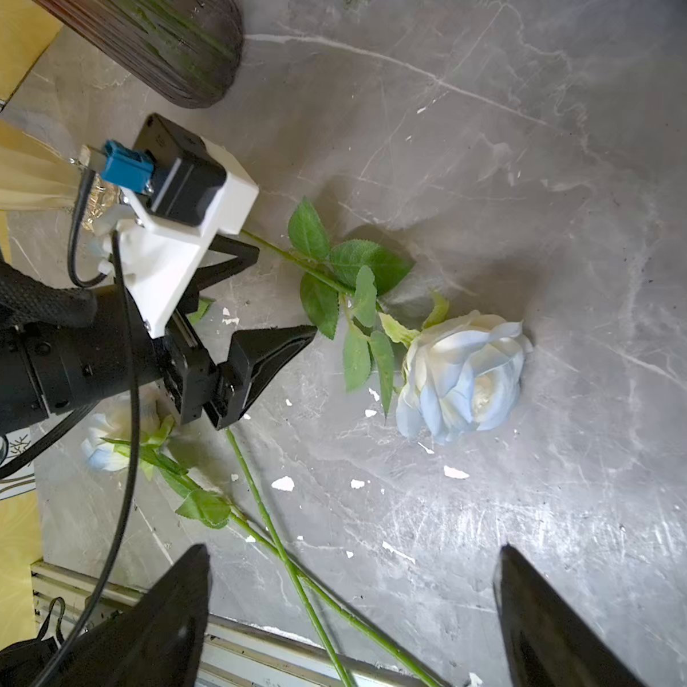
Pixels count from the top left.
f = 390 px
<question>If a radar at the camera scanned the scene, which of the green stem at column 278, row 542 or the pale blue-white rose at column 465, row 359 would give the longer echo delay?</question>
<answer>The green stem.</answer>
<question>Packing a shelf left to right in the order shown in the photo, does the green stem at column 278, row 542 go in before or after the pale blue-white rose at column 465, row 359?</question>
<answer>Before.</answer>
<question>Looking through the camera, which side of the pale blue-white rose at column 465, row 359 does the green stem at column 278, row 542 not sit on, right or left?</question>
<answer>Right.</answer>
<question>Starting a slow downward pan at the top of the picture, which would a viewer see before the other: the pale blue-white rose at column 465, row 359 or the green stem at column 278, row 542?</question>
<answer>The pale blue-white rose.</answer>
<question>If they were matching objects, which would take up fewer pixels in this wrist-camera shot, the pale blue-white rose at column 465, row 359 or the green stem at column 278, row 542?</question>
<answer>The green stem.</answer>
